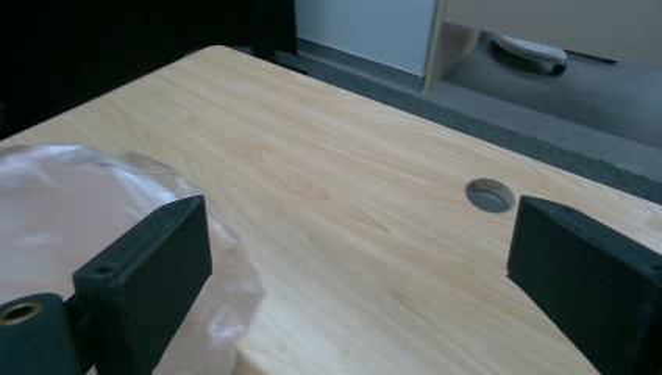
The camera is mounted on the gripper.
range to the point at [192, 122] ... 46.4 centimeters.
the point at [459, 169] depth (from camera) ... 38.2 centimeters.
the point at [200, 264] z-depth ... 9.1 centimeters.
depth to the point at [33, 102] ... 95.1 centimeters.
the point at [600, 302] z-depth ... 6.7 centimeters.
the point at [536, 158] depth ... 122.0 centimeters.
